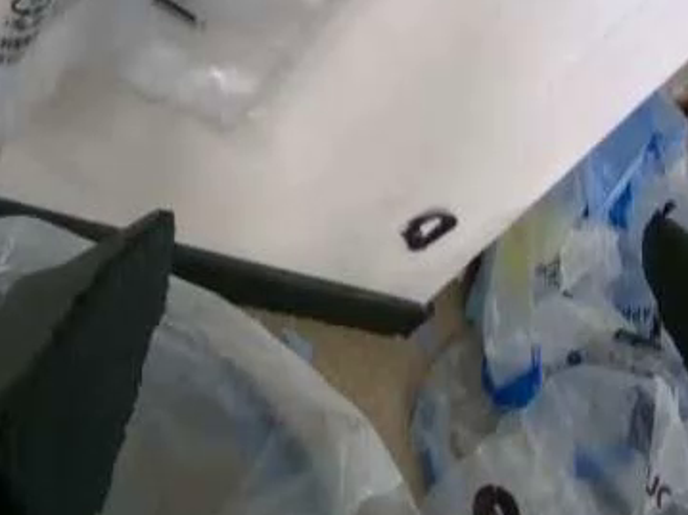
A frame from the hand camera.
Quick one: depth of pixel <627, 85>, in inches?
It's 22.8 in away.

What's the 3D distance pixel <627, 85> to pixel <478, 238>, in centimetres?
Estimated: 20.3 cm.

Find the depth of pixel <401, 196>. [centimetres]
Somewhere near 59.5 cm.

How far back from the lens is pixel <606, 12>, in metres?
It's roughly 0.495 m from the lens.

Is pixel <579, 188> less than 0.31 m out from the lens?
no

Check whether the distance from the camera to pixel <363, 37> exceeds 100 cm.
no

